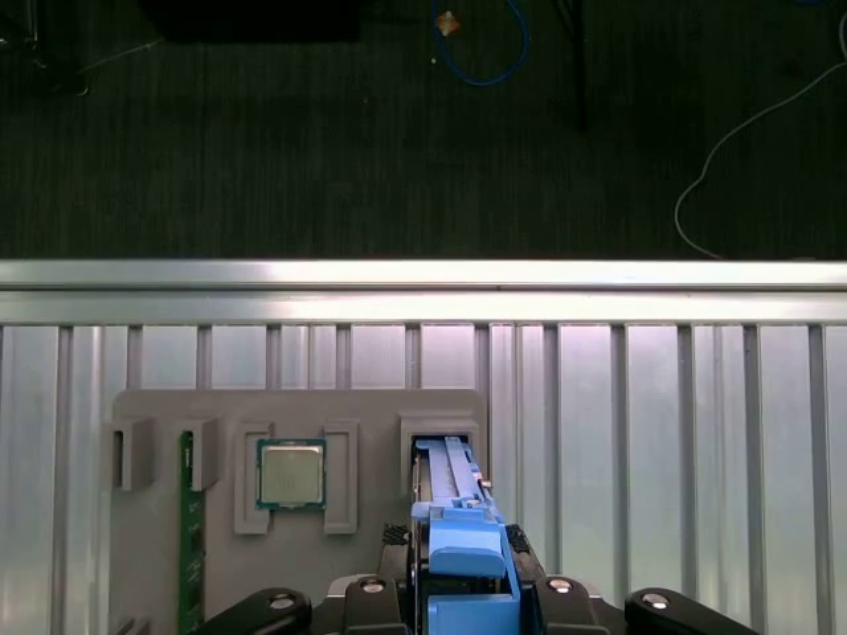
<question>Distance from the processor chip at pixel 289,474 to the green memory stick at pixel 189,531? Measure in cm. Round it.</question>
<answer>6 centimetres</answer>
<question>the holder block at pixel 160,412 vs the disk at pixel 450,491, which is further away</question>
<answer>the holder block</answer>
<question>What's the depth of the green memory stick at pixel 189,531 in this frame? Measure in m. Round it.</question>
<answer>0.27 metres</answer>
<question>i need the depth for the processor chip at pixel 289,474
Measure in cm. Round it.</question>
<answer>27 centimetres</answer>
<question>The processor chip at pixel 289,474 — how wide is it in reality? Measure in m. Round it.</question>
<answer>0.04 metres</answer>
